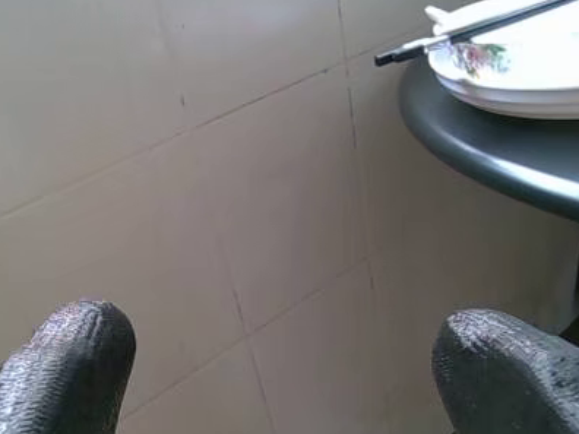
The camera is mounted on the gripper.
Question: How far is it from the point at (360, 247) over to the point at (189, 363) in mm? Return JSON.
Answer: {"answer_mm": 256}

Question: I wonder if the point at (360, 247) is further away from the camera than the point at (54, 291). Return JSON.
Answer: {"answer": true}

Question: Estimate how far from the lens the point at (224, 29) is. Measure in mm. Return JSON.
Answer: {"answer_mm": 519}

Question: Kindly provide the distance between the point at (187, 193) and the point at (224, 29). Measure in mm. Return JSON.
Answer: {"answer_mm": 145}

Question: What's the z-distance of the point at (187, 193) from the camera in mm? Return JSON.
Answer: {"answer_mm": 538}

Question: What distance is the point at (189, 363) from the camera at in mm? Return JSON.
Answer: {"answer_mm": 598}

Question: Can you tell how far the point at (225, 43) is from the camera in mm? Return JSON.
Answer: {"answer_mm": 523}

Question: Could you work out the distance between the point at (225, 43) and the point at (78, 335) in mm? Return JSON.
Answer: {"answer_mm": 472}

